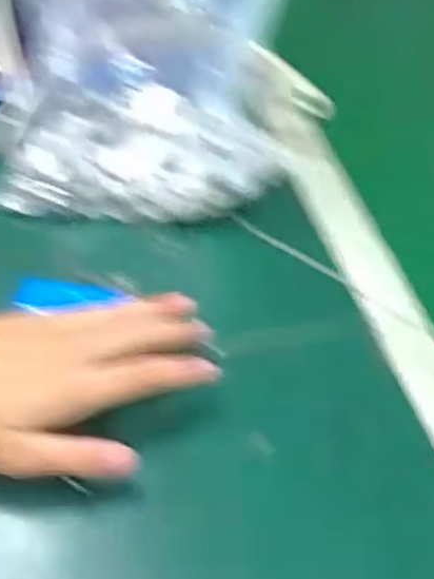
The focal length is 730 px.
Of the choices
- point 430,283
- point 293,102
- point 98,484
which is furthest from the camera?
point 430,283

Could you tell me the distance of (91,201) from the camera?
535 millimetres

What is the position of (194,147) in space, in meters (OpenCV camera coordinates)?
(-0.016, -0.104, 0.551)

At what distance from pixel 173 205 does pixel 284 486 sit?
228 millimetres

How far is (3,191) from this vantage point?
21.06 inches

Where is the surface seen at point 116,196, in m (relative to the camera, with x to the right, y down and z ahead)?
(-0.072, -0.066, 0.537)

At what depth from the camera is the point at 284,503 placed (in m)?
0.41

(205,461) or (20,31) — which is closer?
(205,461)

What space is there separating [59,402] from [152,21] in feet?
1.06

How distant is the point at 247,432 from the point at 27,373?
137 millimetres

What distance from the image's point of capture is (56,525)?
39.3cm

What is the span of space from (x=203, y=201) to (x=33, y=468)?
0.797 ft

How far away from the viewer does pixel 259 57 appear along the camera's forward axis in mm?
618

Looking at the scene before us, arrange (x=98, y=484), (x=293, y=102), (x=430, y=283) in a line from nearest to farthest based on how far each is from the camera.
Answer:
(x=98, y=484)
(x=293, y=102)
(x=430, y=283)

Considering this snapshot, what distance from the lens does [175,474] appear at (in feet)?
1.36

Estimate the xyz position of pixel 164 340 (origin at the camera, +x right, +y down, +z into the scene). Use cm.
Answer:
(-3.1, 3.1, 43.6)

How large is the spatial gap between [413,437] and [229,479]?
0.391 ft

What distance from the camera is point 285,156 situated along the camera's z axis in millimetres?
592

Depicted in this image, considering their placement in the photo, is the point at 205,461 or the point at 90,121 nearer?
the point at 205,461

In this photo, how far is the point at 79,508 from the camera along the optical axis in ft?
1.31

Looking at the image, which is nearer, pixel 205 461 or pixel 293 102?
pixel 205 461

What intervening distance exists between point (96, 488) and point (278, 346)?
15.1cm
